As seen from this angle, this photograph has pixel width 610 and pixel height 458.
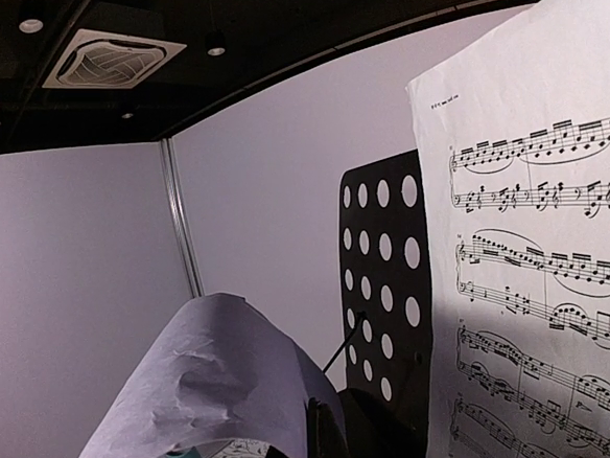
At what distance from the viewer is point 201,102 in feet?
12.670

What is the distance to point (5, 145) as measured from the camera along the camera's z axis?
111.13 inches

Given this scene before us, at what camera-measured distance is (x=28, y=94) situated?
2.204m

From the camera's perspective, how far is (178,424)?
0.261ft

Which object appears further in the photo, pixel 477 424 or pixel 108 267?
pixel 108 267

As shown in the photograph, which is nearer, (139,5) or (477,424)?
(477,424)

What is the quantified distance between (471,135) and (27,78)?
3.325 m

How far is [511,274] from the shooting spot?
0.483 feet

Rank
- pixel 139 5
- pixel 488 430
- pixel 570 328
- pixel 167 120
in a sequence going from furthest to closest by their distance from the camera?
pixel 167 120
pixel 139 5
pixel 488 430
pixel 570 328

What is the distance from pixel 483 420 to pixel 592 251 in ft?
0.374

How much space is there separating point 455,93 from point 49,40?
287.4 cm

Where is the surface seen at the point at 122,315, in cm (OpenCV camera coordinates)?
(-46.9, 22.0, 81.6)

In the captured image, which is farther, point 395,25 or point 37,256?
point 395,25

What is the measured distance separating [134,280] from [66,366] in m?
0.291

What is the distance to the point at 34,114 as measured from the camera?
2.638 m

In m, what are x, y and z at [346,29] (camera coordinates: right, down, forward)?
(0.381, -1.831, 2.918)

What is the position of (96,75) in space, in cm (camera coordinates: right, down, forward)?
(-169.5, -125.6, 238.1)

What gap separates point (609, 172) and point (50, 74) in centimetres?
304.3

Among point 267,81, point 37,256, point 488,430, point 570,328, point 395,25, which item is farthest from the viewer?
point 267,81

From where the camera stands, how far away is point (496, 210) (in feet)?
0.508

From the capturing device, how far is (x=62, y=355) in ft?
2.172

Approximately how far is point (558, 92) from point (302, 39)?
137.75 inches

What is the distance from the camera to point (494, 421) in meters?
0.155
